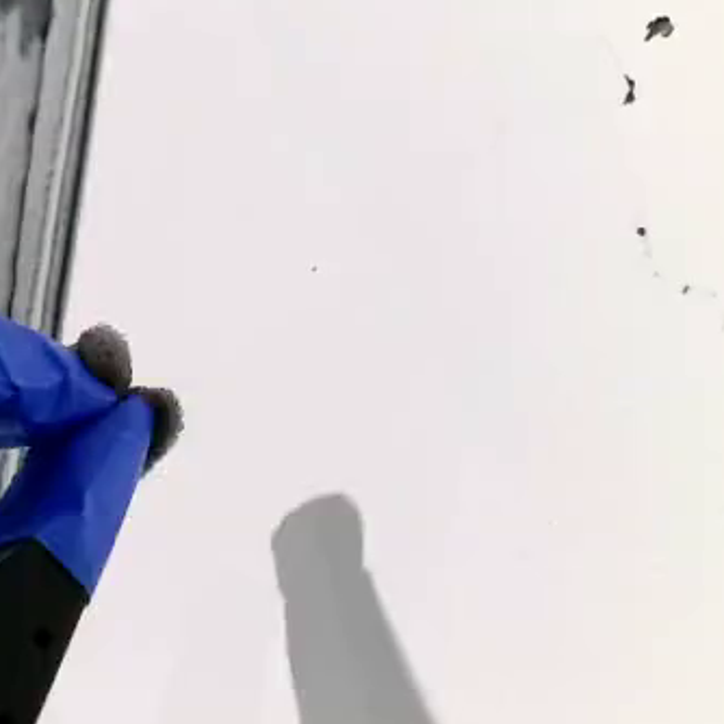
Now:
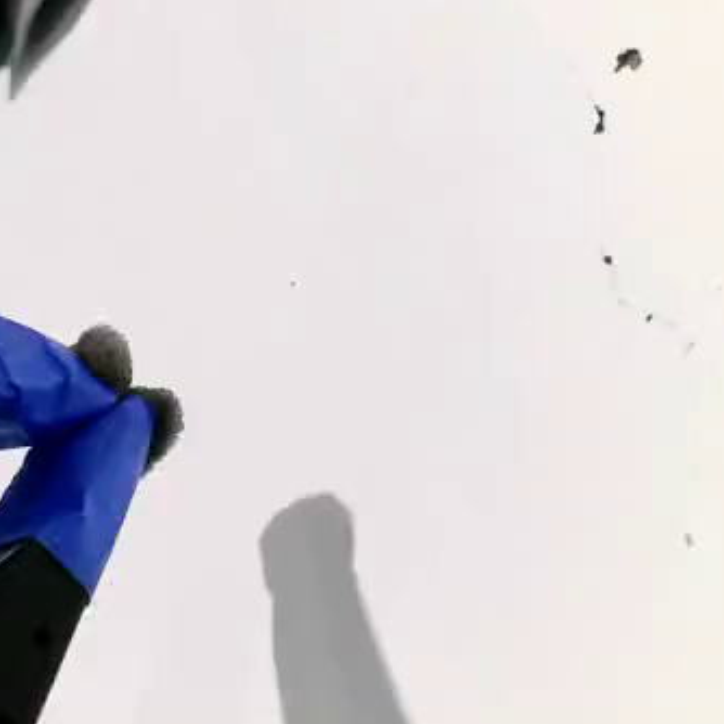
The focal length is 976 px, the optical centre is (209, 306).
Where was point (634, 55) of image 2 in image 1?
[665, 22]
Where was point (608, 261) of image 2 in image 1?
[641, 232]
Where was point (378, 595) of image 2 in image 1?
[399, 588]
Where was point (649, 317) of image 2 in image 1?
[685, 289]
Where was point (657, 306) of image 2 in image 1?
[694, 278]
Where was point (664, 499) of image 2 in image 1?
[701, 484]
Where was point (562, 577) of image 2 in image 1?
[593, 568]
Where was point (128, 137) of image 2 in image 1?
[140, 126]
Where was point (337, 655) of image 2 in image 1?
[357, 652]
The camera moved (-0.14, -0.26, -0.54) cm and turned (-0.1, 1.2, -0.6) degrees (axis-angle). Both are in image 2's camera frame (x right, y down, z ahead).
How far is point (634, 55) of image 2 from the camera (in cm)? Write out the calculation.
Same point in image 1: (665, 22)
Lens distortion: small
With the camera's turn undone = (665, 22) rotated by (0.1, -1.2, 0.6) degrees = (643, 28)
Shift in y = 28 - 55 = -27 px
Pixels from centre = 28 - 306 = -278 px
Depth = (focal length * move down - pixels from centre * move ahead) / shift = (976 * (-0.26) - (-278) * (-0.54)) / (-27) = (-253.76 - 150.12) / (-27) = -403.88 / (-27) = 15.0 cm
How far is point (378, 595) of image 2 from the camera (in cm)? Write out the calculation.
Same point in image 1: (399, 588)
Lens distortion: small
With the camera's turn undone = (399, 588) rotated by (0.1, -1.2, 0.6) degrees = (375, 587)
Shift in y = 587 - 595 = -8 px, too small to triangulate
Estimated depth ≈ 14.7 cm
